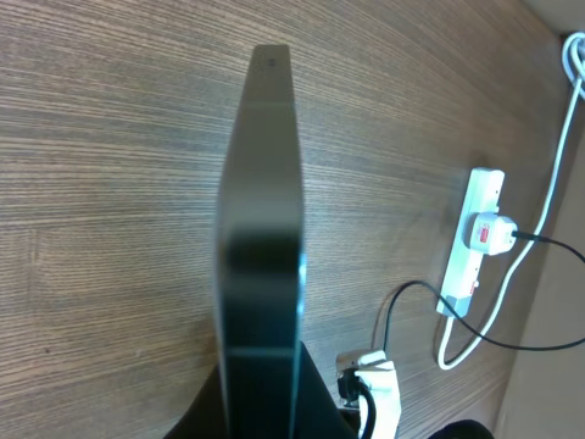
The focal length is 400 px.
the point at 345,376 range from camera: 311 millimeters
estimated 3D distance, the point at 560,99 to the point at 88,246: 758 millimeters
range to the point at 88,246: 232 millimeters
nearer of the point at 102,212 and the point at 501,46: the point at 102,212
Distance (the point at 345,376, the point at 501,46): 452 millimeters
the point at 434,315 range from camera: 563 millimeters
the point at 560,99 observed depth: 683 millimeters
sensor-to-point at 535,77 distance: 602 millimeters
